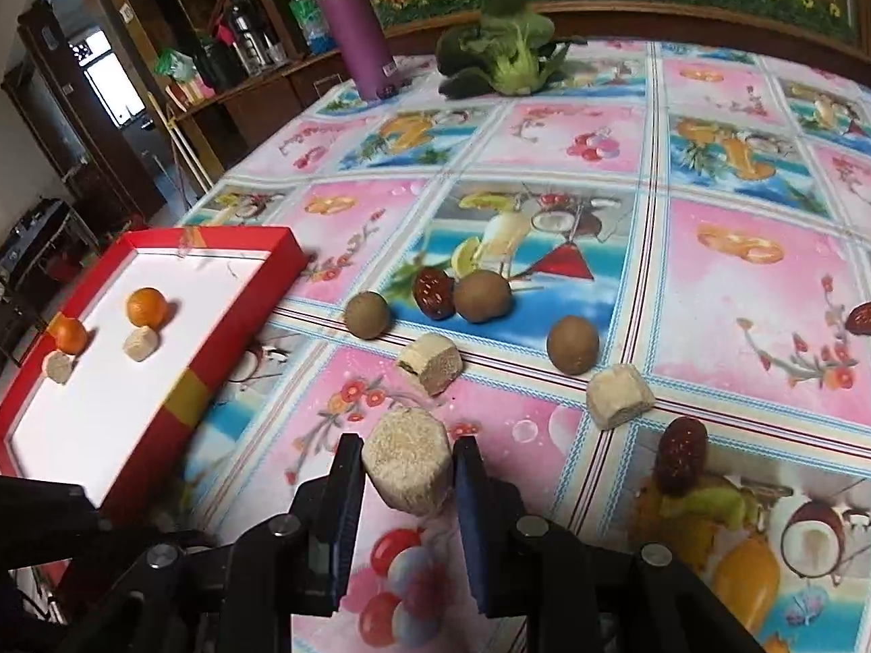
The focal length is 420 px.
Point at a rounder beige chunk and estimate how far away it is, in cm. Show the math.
Position in the image: (407, 450)
Endpoints: (407, 407), (407, 512)
Size in pixels = 512 - 407 = 105 px
True size: about 3.0 cm
Distance = focal length * true size / size in pixels = 420 * 3.0 / 105 = 12.0 cm
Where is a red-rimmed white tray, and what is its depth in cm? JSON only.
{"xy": [110, 432], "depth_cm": 21.2}
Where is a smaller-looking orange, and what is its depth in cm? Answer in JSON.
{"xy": [144, 307], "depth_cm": 24.8}
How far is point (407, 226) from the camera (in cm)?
25.6
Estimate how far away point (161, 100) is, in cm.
153.7
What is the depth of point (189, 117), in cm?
163.0
